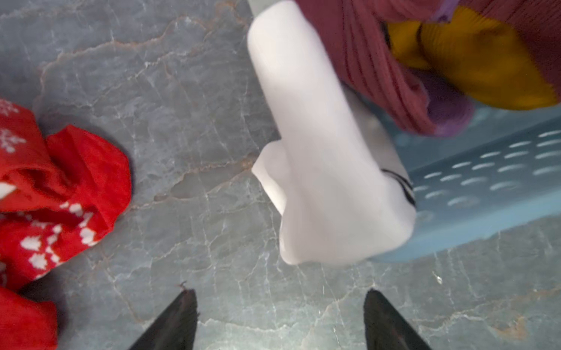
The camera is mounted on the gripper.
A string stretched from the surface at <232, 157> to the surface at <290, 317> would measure 0.104 m.
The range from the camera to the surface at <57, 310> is 0.179 m.
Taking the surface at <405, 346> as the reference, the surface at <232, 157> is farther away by 0.095 m.
